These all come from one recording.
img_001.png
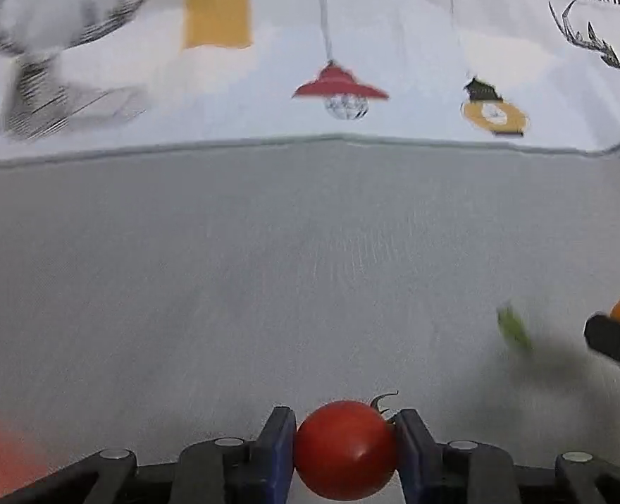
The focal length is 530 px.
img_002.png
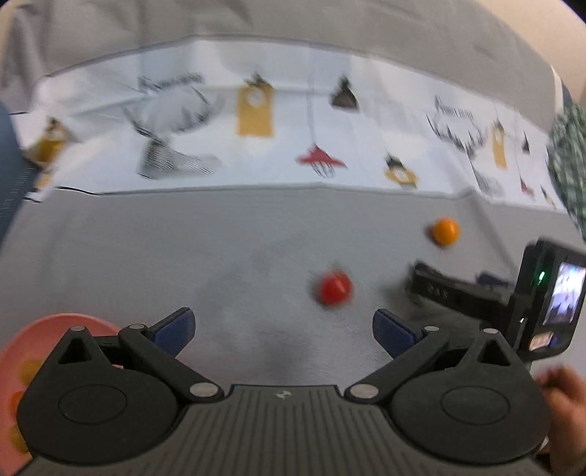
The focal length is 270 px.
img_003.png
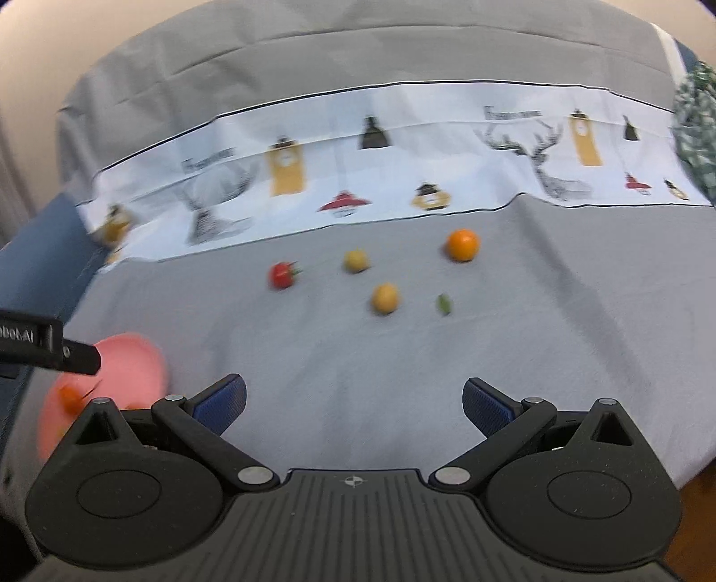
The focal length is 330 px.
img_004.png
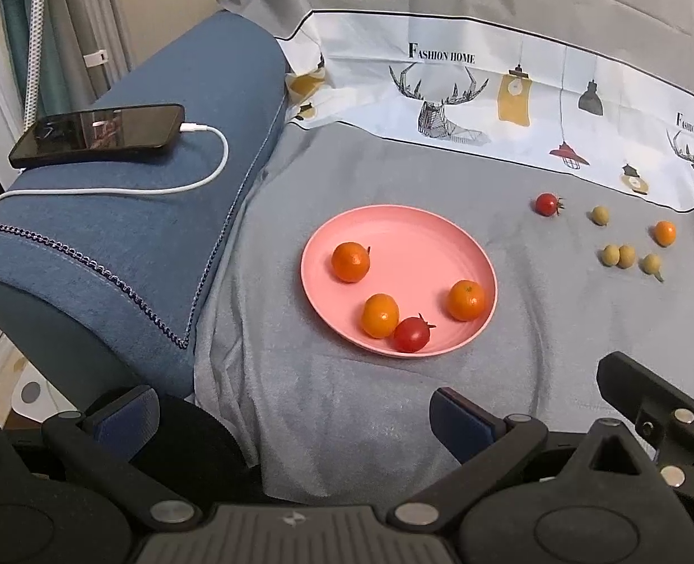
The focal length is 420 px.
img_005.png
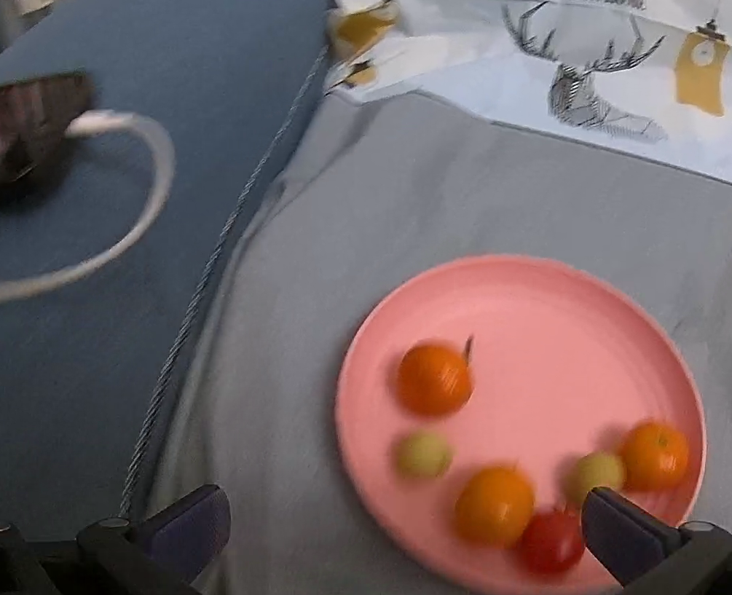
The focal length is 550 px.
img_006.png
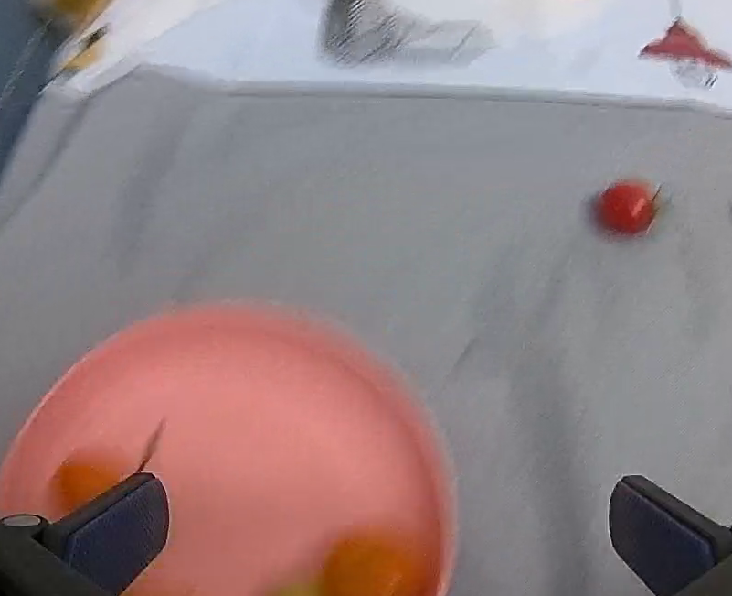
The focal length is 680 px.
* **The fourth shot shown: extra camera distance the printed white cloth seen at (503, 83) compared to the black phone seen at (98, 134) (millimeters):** 371
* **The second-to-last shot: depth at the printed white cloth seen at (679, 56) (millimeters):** 501
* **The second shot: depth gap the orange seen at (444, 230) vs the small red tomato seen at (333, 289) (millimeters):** 70
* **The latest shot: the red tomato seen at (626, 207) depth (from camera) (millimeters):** 354
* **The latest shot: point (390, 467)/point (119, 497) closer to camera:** point (119, 497)
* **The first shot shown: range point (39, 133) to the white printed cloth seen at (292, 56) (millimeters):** 223
